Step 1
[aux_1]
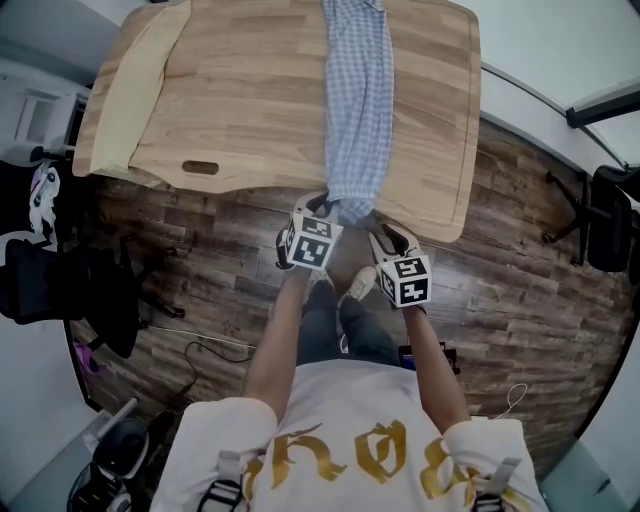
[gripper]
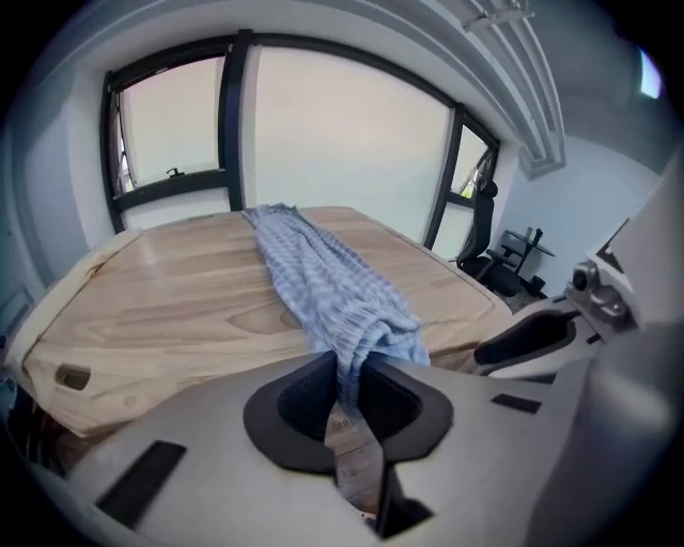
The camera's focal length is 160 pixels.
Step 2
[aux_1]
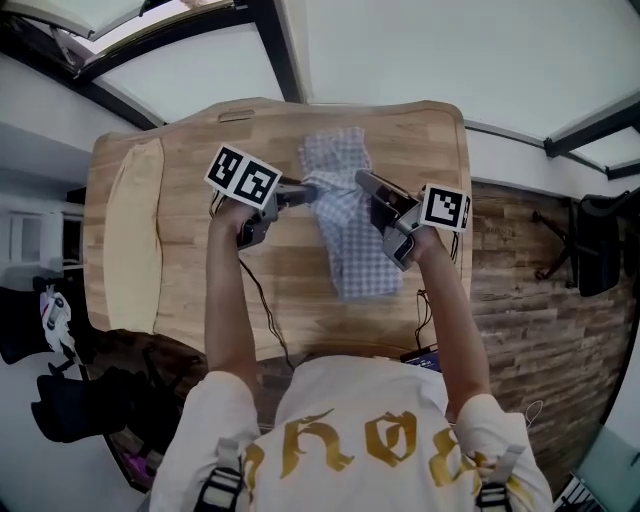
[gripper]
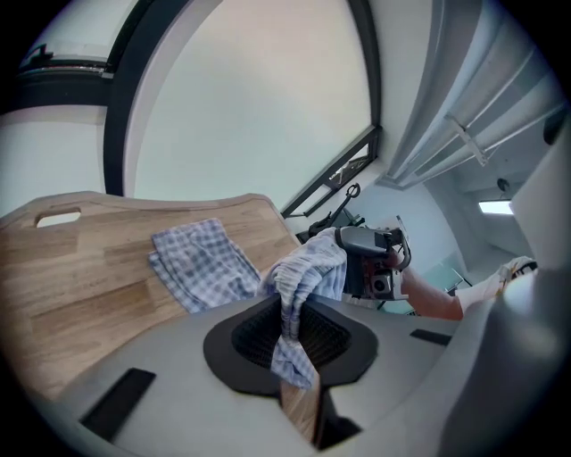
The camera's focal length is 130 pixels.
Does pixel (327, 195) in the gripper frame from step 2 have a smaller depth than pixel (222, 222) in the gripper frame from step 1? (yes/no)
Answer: no
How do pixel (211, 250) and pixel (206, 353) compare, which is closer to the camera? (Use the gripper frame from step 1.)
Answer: pixel (206, 353)
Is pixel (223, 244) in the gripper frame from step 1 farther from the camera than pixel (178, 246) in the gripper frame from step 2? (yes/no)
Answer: yes
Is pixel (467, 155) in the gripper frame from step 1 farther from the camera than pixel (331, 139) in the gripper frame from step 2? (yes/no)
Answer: yes
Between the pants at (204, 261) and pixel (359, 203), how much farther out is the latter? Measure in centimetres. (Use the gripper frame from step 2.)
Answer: 267.8cm
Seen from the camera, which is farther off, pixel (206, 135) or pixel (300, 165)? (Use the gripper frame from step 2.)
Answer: pixel (300, 165)
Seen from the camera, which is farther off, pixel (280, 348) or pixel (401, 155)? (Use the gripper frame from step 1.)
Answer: pixel (401, 155)
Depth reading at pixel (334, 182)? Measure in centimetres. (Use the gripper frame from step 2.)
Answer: 212.4cm
